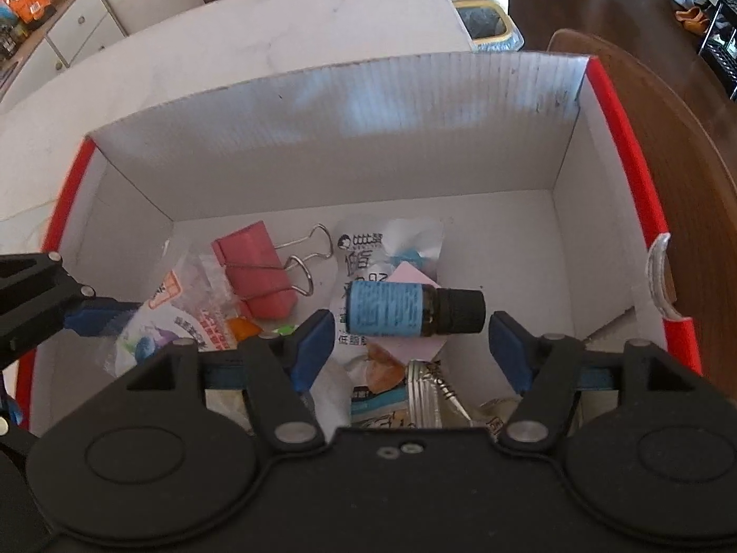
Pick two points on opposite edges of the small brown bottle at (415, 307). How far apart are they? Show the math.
True size ≈ 2.1 cm
Endpoints: (414, 336), (417, 284)
Size in pixels = sqrt((417 - 414)^2 + (336 - 284)^2) = 52 px
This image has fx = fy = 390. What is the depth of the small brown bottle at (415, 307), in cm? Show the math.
Distance = focal length * true size / size in pixels = 390 * 2.1 / 52 = 15.8 cm
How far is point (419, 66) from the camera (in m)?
0.155
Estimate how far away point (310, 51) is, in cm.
33.3
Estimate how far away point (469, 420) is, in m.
0.140
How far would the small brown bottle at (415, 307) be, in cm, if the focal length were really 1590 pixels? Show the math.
Distance = focal length * true size / size in pixels = 1590 * 2.1 / 52 = 64.2 cm
